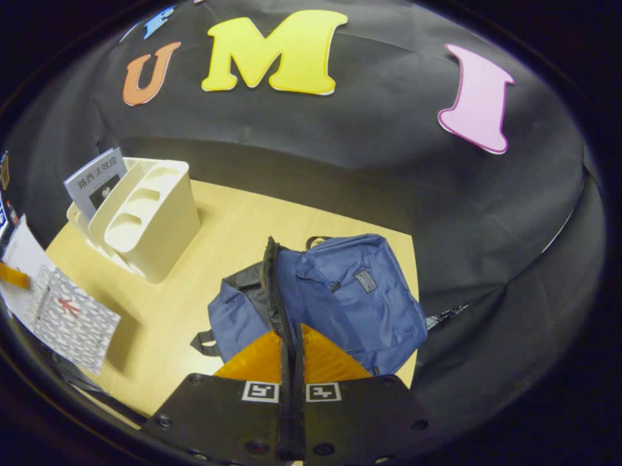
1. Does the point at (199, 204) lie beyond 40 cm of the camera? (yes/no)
yes
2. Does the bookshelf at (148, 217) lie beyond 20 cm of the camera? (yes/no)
yes
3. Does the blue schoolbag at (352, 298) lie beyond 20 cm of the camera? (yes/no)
yes
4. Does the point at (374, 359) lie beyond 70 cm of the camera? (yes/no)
no
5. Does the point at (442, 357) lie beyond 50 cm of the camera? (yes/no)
yes
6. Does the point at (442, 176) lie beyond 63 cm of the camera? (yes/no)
no
